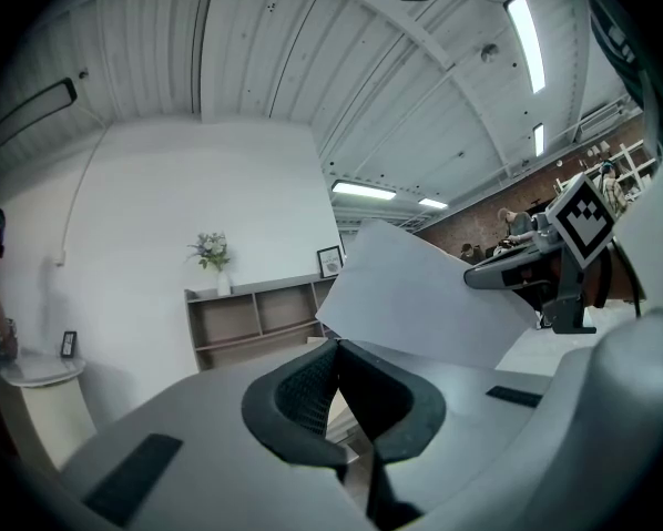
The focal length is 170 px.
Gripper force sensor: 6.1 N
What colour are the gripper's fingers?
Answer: Black or very dark grey.
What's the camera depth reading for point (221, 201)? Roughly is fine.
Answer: approximately 95 centimeters
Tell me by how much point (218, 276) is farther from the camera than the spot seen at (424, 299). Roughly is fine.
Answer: approximately 58 centimeters
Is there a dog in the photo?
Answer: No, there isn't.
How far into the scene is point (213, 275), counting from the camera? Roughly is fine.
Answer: approximately 84 centimeters
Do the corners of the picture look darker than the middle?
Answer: Yes, the corners fade to black around the wide-angle view.
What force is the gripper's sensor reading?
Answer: The gripper's force sensor reads 6.1 N.
